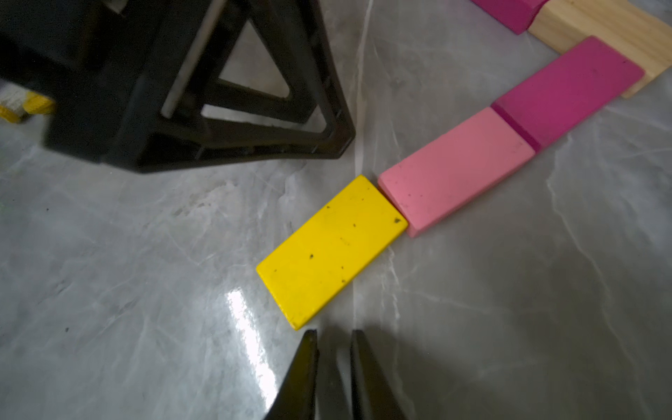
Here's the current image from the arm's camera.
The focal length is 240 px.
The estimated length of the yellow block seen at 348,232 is 2.3 inches.
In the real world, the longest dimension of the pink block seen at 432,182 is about 2.4 inches.
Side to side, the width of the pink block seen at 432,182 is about 1.1 inches.
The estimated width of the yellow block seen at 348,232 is 1.1 inches.
